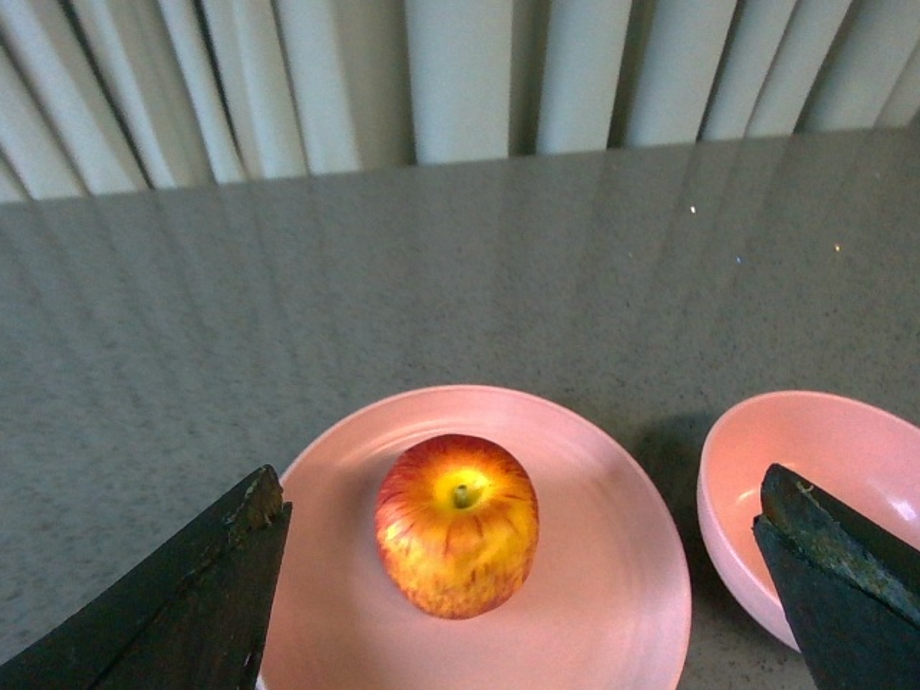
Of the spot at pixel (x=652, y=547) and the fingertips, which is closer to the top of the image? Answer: the fingertips
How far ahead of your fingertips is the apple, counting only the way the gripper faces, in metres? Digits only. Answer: 0.084
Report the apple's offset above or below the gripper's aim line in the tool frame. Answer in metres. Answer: down 0.096
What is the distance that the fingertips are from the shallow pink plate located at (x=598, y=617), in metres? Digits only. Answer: 0.189
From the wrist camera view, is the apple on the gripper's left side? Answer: yes
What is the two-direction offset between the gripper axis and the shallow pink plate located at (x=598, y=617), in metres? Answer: right 0.053 and down 0.160
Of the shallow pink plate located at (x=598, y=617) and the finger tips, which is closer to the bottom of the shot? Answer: the shallow pink plate located at (x=598, y=617)
